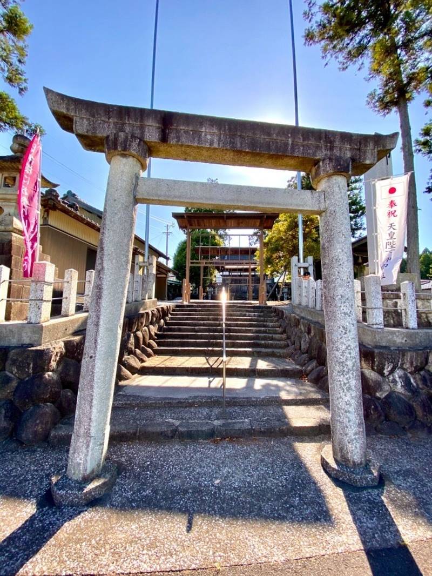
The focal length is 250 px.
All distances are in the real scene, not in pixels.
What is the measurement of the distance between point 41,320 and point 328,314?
3.63 meters

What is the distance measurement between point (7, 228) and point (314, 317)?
6.25 m

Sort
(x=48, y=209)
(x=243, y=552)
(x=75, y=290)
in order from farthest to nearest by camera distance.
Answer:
1. (x=48, y=209)
2. (x=75, y=290)
3. (x=243, y=552)

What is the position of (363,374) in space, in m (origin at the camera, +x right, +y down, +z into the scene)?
(2.16, 1.26, 3.67)

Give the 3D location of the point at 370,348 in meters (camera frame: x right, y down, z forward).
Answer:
(2.28, 0.89, 3.69)

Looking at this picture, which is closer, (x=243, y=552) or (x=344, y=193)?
(x=243, y=552)

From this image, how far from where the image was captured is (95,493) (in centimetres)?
218

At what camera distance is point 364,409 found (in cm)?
348

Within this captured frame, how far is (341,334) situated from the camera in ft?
8.38

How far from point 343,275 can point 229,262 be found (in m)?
10.9

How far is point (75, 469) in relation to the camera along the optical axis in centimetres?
222

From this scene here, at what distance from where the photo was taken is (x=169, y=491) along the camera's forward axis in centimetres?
229

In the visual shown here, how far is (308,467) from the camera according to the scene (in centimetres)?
264

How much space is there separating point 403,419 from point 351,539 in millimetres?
2200

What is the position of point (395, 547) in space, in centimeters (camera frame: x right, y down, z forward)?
(128, 185, 179)

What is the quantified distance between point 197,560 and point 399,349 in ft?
11.6

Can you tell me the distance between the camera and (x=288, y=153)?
2.79m

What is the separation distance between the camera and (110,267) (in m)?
2.37

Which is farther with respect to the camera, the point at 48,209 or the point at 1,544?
the point at 48,209

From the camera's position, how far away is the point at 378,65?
8719 mm

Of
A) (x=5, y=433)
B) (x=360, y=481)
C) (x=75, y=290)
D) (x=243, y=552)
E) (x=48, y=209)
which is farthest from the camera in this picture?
(x=48, y=209)

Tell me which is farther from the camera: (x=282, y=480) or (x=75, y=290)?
(x=75, y=290)

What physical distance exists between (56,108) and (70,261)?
7.61m
